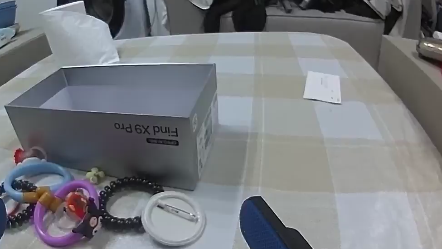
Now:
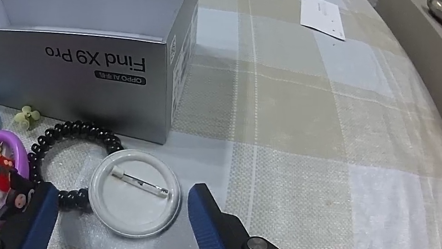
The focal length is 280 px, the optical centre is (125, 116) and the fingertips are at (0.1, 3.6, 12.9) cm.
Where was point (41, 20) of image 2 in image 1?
[99, 105]
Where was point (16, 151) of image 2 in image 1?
[90, 192]
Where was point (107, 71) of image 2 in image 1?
[154, 137]
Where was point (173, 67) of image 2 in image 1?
[196, 134]
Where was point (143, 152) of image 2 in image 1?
[179, 192]
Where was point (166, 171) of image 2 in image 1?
[195, 204]
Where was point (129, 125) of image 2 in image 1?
[169, 177]
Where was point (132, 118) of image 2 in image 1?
[170, 171]
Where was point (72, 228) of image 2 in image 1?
[129, 243]
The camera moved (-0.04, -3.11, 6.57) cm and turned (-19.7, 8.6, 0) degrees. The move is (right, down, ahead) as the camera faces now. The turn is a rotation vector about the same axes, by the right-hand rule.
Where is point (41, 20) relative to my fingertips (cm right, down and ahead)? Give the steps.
Same point in image 1: (99, 105)
Lens distortion: too large to triangulate
Depth ≈ 23.6 cm
Right of the camera ≈ -7.6 cm
Down from the camera ≈ -8.7 cm
From the fingertips = (right, down, depth) - fingertips = (-7.6, -8.7, 23.6) - (0.1, 3.6, 12.9) = (-7.7, -12.3, 10.7) cm
Between the fingers? no
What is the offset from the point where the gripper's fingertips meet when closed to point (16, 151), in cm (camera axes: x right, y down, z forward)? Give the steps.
Same point in image 1: (90, 192)
Lens distortion: small
Corrected for the turn = (90, 192) rotated by (19.7, -8.6, 0) degrees = (48, 94)
Shift in y = 94 - 151 = -57 px
Pixels from centre = 94 - 116 = -22 px
Depth = (focal length * move down - pixels from centre * move ahead) / shift = (280 * (-3.11) - (-22) * 6.57) / (-57) = (-870.8 - (-144.54)) / (-57) = -726.26 / (-57) = 12.7 cm
Right of the camera ≈ -5.2 cm
Down from the camera ≈ 1.7 cm
From the fingertips = (right, down, depth) - fingertips = (-5.2, 1.7, 12.7) - (0.1, 3.6, 12.9) = (-5.3, -1.9, -0.2) cm
Between the fingers? no
